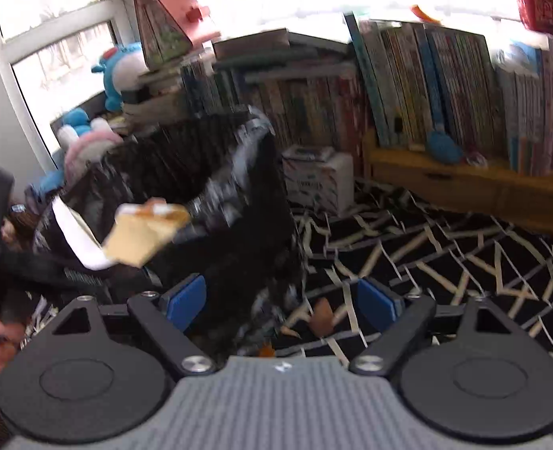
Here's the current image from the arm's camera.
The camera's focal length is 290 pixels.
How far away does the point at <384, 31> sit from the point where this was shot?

Roughly 379 millimeters

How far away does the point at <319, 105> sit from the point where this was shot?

Roughly 492 millimeters

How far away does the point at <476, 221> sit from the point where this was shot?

Roughly 410 millimeters

